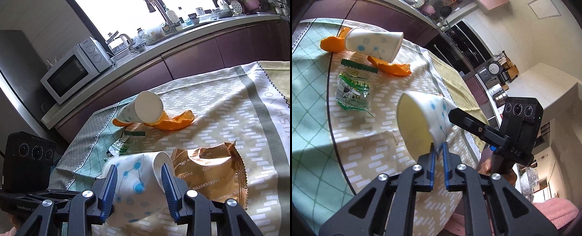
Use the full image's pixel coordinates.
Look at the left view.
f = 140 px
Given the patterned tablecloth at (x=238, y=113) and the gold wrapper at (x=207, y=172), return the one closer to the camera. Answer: the gold wrapper
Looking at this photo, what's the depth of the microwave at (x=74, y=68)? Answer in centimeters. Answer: approximately 75.7 cm
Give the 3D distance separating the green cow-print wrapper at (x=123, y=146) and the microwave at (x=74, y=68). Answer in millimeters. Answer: approximately 734 mm
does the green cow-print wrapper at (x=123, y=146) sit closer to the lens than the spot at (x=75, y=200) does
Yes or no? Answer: no
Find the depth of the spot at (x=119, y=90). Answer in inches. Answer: approximately 26.8 in
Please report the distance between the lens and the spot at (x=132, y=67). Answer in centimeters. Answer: approximately 63.9 cm
